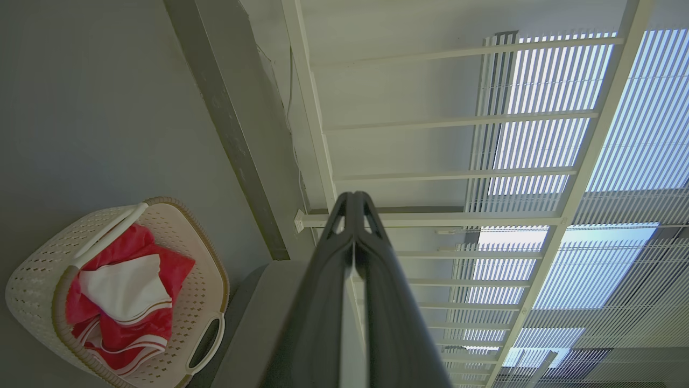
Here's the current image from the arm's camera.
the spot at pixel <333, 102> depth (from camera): 100.0 cm
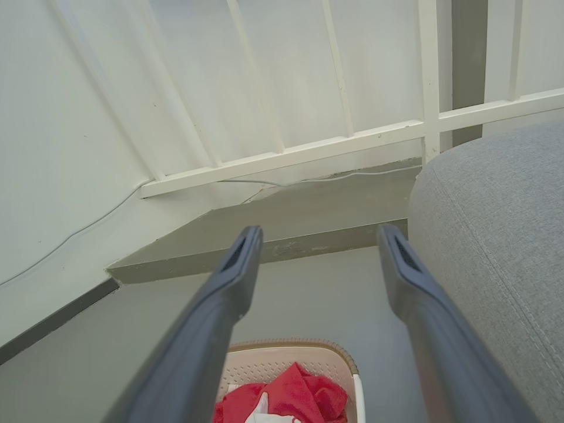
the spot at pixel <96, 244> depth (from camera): 88.8 cm
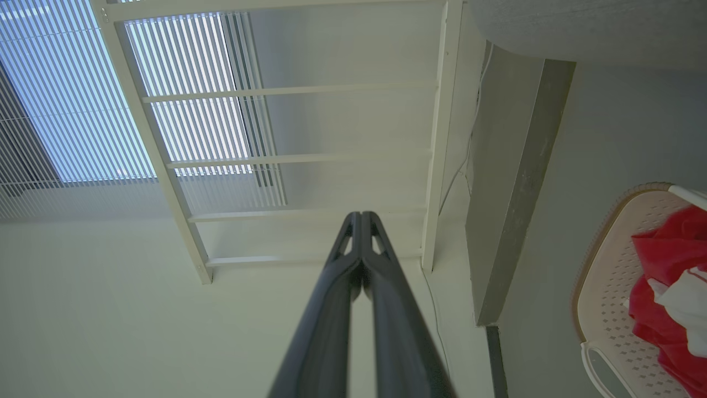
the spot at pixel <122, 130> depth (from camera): 103.1 cm
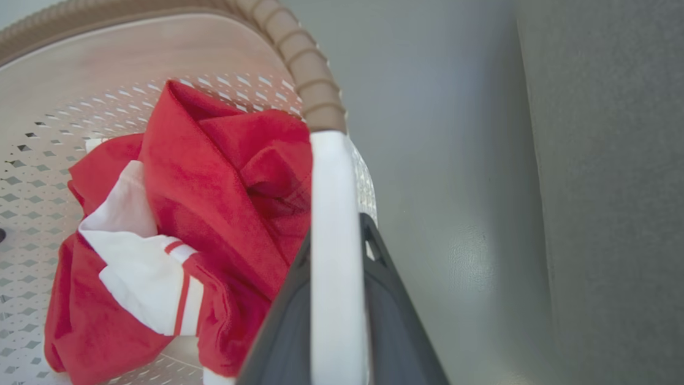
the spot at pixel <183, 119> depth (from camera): 15.6 cm
